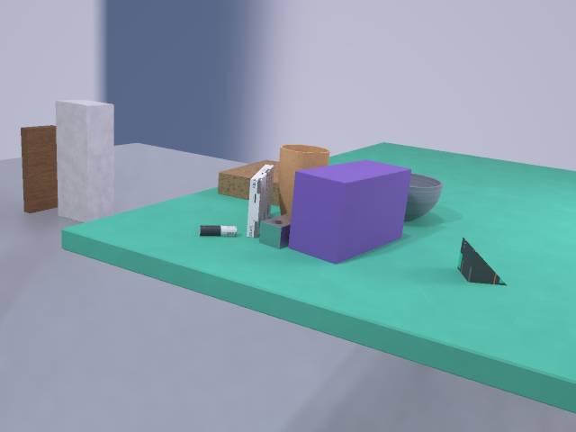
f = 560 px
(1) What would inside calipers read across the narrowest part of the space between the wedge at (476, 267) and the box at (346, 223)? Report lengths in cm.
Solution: 11.0 cm
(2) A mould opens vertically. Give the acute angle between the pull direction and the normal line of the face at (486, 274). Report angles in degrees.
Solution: 90 deg
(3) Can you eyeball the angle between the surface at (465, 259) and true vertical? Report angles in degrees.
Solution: 0 deg
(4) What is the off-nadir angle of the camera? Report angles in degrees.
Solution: 74 deg
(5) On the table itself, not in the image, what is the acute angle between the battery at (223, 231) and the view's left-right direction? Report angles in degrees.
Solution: 13 deg
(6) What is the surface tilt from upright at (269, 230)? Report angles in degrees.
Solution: 0 deg
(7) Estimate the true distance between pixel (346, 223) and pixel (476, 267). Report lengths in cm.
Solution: 16.6 cm
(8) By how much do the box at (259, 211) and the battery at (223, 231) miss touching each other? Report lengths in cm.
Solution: 1.3 cm
